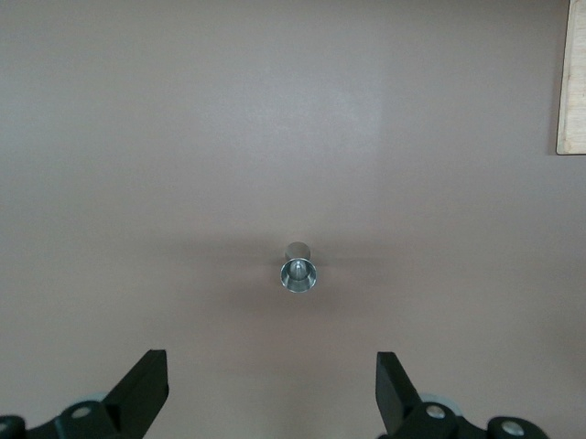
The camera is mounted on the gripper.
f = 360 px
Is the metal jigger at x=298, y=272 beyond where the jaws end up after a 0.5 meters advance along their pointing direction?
no
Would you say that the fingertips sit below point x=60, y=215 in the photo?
yes
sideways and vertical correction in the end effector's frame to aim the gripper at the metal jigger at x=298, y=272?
0.012 meters to the right, 0.037 meters down
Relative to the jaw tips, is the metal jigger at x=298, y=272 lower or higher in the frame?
higher
